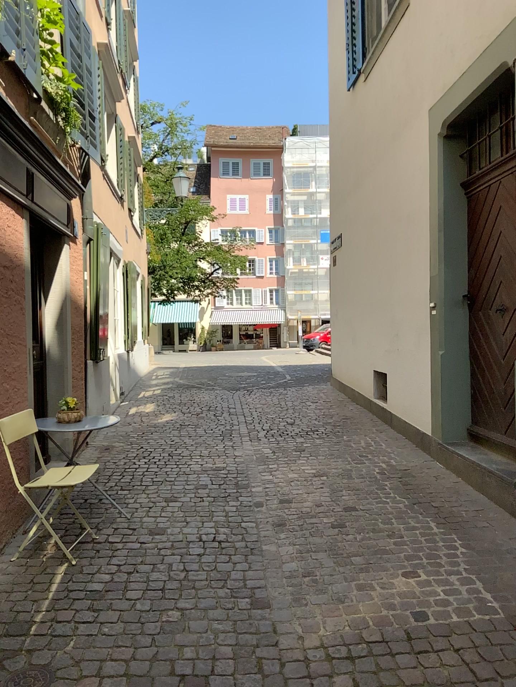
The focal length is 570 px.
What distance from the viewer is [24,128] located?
12.3 feet

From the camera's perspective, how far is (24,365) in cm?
382

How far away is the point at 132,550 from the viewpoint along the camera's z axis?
11.0 ft

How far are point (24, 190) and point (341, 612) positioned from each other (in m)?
3.20

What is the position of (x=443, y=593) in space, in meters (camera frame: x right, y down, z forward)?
(0.90, 1.24, 2.81)

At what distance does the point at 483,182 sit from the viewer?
15.5 ft

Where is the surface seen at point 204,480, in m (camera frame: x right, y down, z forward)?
(-0.45, 1.14, 4.69)

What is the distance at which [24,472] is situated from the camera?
11.5 feet

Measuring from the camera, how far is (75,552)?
3277 mm

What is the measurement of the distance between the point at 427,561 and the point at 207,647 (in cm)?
136

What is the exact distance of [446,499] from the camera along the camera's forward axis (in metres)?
4.09

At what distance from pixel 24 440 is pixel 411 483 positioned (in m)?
2.83

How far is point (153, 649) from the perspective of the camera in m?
2.41

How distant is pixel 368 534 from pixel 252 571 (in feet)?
2.75

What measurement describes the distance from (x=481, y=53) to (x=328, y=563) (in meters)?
3.63

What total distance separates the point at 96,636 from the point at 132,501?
165cm

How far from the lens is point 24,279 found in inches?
151

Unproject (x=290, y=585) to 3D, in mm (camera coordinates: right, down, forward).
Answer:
(161, 1256, 2953)
